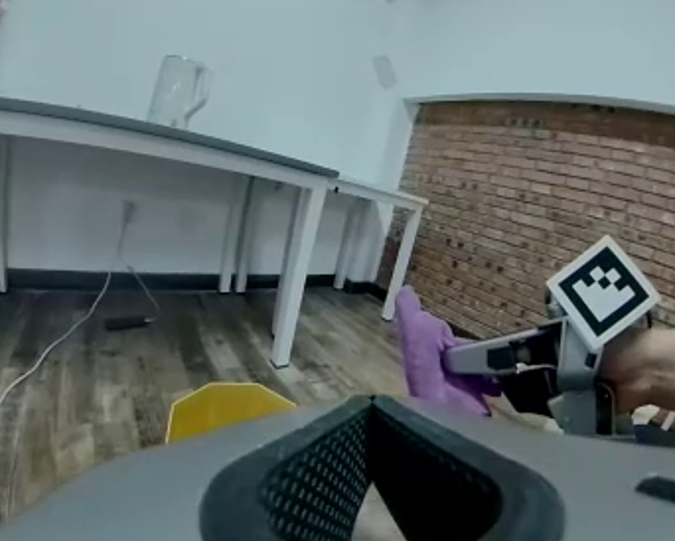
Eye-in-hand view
How far off is the bin at <225, 407> from whoever took this picture? I need it in cm. Number only.
Answer:
54
Judging by depth only, is the cloth at <425, 348> nearer to the viewer than the point at <227, 395>?
Answer:
yes
In three-dimensional space, how far apart are the cloth at <425, 348> and the bin at <225, 407>? I need it in cm. Number only.
Answer:
43
What is the depth value of the point at <306, 334>? I need it in cm. Number only.
Answer:
142
Can you tell me whether the point at <170, 279> or the point at <403, 226> is closer to the camera?
Answer:
point at <170, 279>
How far does the camera sit from the point at <535, 62>? I need it in cm. Number only.
Answer:
114
Distance of the point at <498, 97> from the lens? I need it in cm. Number only.
Answer:
136
For this image, determine the depth of the point at <247, 129>. I need it in cm. Number only.
Answer:
140
